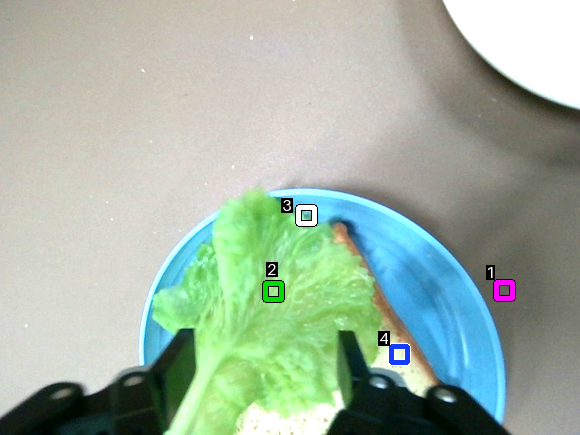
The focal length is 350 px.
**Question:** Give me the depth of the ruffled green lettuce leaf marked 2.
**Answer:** 185 millimetres.

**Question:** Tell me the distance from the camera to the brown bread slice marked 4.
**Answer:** 183 millimetres.

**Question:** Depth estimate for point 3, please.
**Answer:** 191 millimetres.

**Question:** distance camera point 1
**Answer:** 191 millimetres.

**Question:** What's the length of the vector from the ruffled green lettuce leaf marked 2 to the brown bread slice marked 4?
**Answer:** 74 millimetres.

